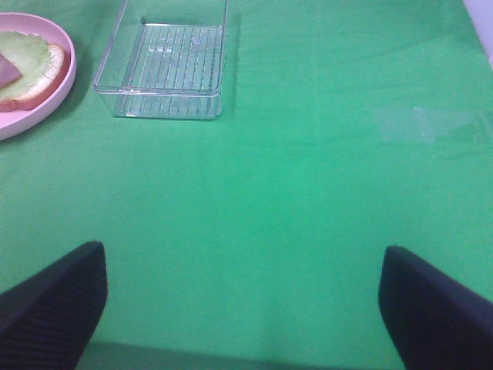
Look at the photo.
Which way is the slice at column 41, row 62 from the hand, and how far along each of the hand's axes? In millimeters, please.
left 227, up 30, forward 364

